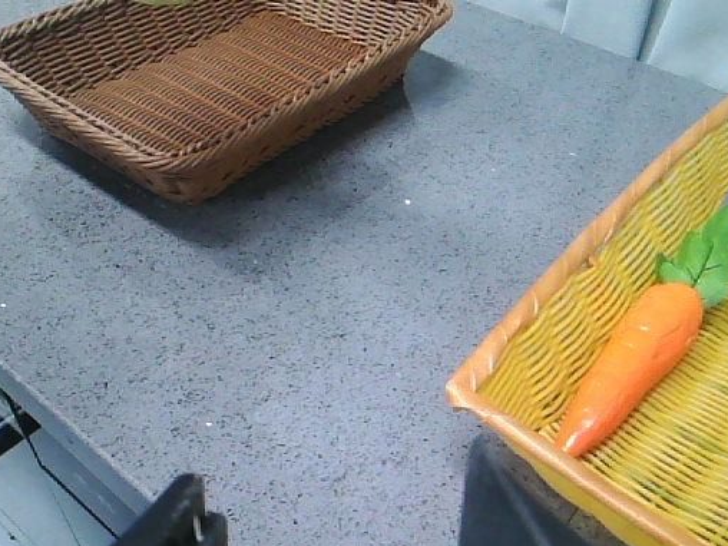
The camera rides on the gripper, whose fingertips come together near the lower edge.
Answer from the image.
how much left or right till im lined up with the yellow basket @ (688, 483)
Tell me briefly.

About 18.0 centimeters right, I think.

Before grasping the toy carrot, should you move the gripper right?

yes

What is the depth gap between the gripper fingertips and the yellow basket, along the approach direction only? Tell me briefly.

About 21.4 centimeters, forward only.

Ignoring left-right and up-down, how far ahead of the fingers along the tool axis is the toy carrot? Tell me briefly.

Around 26.4 centimeters forward.

